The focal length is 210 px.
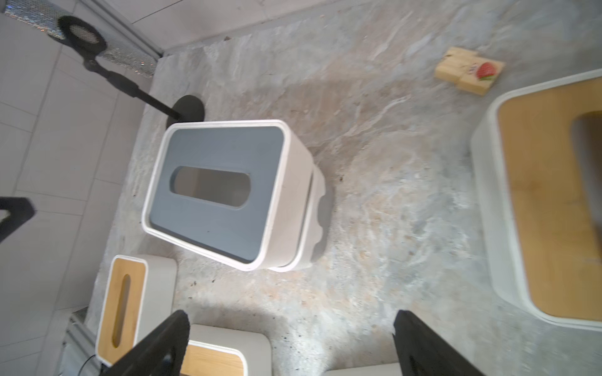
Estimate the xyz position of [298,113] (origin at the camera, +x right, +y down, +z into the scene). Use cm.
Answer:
(1.3, -13.9, 36.5)

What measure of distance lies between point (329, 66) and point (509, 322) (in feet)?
1.266

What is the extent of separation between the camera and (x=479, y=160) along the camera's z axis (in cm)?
22.5

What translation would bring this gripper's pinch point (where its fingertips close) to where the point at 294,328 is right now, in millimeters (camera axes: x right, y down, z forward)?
(4, 122, 208)

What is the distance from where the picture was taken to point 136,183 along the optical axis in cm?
56.4

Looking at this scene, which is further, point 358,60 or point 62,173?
point 62,173

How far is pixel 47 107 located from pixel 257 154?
638mm

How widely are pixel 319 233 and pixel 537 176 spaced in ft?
0.647

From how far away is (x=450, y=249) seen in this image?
9.40 inches

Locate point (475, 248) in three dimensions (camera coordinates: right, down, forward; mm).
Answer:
(201, 50, 229)

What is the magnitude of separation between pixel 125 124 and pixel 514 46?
84.3 cm

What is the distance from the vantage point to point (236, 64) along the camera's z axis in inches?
18.25

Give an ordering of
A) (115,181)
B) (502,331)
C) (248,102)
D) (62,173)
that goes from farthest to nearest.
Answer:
1. (115,181)
2. (62,173)
3. (248,102)
4. (502,331)

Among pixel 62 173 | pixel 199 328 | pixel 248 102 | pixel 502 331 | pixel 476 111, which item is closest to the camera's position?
pixel 502 331

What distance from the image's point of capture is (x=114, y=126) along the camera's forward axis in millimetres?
606

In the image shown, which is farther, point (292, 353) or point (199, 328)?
point (199, 328)

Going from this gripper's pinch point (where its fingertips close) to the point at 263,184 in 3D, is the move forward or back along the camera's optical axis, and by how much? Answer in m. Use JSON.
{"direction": "forward", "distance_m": 0.091}

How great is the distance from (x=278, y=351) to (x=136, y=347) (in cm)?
28.6

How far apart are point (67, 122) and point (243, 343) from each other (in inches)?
25.76

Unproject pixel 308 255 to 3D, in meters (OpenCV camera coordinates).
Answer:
(0.019, 0.060, 0.238)

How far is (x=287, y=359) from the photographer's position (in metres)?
0.300

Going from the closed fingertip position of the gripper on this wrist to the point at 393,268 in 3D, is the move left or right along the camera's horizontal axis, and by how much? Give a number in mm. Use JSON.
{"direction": "right", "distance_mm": 125}

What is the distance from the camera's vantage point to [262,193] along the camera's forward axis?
0.185 meters

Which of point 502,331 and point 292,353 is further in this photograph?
point 292,353

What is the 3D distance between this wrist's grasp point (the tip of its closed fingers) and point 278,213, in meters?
0.087

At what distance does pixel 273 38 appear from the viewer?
42.6 centimetres

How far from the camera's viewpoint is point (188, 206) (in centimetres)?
22.9
